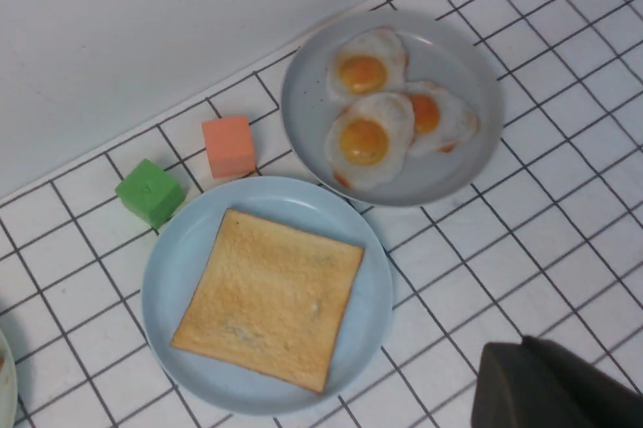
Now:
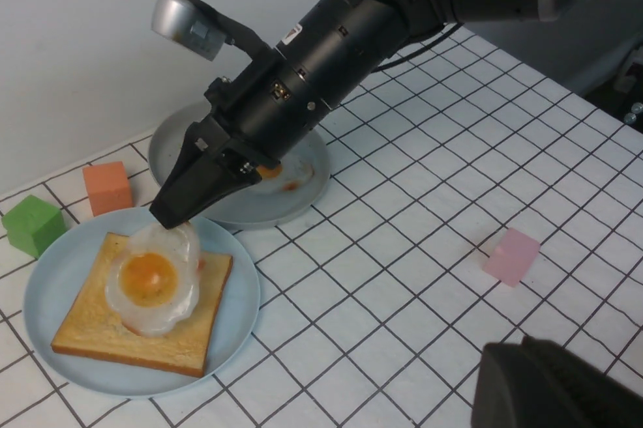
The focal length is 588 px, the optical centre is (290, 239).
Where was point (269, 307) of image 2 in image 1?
[399, 311]
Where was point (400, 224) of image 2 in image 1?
[572, 208]
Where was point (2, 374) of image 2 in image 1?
[122, 364]
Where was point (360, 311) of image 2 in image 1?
[504, 325]
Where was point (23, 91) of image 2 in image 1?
[138, 37]
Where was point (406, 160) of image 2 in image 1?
[596, 111]
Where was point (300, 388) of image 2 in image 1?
[424, 413]
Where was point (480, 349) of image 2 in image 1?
[639, 390]
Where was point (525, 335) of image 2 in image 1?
out of view
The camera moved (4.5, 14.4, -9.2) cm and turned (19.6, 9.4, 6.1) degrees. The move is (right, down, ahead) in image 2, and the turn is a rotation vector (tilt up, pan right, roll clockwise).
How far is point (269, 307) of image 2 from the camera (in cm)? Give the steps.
Match in image 1: (399, 311)
Lens distortion: small
Without the rotation = (399, 311) rotated by (-19.6, -9.4, -6.1) degrees = (326, 521)
Shift in y = 521 - 307 = 214 px
Pixels from centre = 521 - 239 = 282 px
Depth = (focal length × move down - pixels from centre × move ahead) / shift = (588 × 14.4 - 282 × (-9.2)) / 214 = (8467.2 - (-2594.4)) / 214 = 11061.6 / 214 = 51.7 cm
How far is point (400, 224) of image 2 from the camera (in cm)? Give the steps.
Match in image 1: (572, 208)
Lens distortion: small
Without the rotation = (572, 208) rotated by (-19.6, -9.4, -6.1) degrees = (473, 385)
Shift in y = 385 - 224 = 161 px
Pixels from centre = 385 - 239 = 146 px
Depth = (focal length × move down - pixels from centre × move ahead) / shift = (588 × 14.4 - 146 × (-9.2)) / 161 = (8467.2 - (-1343.2)) / 161 = 9810.4 / 161 = 60.9 cm
